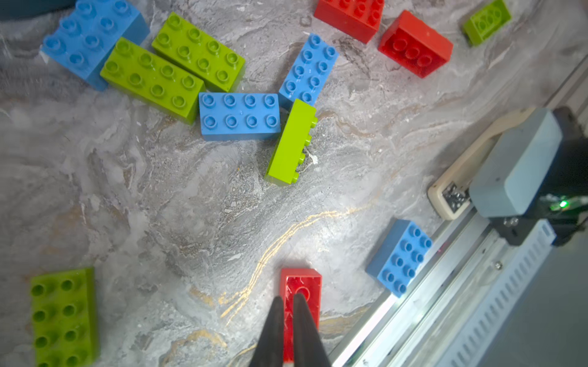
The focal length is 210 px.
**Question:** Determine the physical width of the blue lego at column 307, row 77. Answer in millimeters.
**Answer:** roughly 31 millimeters

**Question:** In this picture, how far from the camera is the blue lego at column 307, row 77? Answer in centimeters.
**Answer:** Roughly 18.3 centimeters from the viewpoint.

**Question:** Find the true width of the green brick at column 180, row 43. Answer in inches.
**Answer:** About 1.2 inches.

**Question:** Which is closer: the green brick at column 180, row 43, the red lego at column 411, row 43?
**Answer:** That would be the green brick.

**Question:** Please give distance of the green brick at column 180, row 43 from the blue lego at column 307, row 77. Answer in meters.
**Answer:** roughly 0.104 meters

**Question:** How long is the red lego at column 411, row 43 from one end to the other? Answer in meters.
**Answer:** It's about 0.066 meters long.

